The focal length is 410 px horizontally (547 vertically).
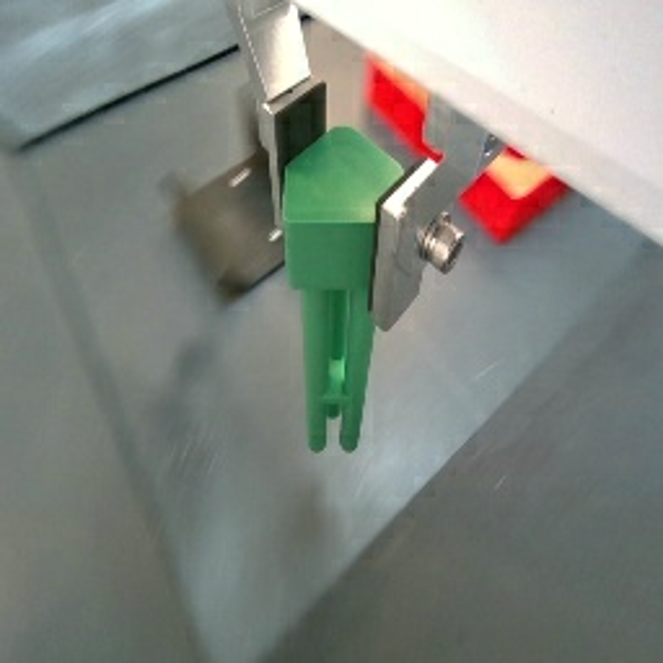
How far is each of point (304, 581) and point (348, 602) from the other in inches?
1.55

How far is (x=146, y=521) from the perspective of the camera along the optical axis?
0.29m

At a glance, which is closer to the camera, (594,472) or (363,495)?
(594,472)

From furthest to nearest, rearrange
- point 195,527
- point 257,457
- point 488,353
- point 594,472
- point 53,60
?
1. point 53,60
2. point 488,353
3. point 257,457
4. point 195,527
5. point 594,472

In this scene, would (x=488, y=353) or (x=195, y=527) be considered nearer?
(x=195, y=527)

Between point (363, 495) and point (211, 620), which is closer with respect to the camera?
point (211, 620)

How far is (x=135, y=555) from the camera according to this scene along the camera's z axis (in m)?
0.27

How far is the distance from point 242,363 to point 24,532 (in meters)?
0.17

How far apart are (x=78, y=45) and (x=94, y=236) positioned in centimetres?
20.6

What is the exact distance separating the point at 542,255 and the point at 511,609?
0.993 ft

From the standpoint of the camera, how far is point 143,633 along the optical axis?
0.24 meters

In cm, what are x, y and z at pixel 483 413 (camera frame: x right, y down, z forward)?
(13.5, 5.2, 34.3)

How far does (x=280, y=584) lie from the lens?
28.6 centimetres

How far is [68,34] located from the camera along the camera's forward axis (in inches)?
18.90

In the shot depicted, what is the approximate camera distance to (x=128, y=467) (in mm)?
306

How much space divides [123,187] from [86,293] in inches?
4.41

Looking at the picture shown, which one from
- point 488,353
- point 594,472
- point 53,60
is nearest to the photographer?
point 594,472

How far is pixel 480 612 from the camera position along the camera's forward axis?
0.687 ft

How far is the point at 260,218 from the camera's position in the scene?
42.3 cm

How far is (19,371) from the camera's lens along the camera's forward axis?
0.30 metres

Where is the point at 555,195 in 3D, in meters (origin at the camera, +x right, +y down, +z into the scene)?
(0.254, -0.112, 0.440)

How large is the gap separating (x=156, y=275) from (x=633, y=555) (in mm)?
396

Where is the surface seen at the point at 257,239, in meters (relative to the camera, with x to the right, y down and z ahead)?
(-0.067, -0.070, 0.411)
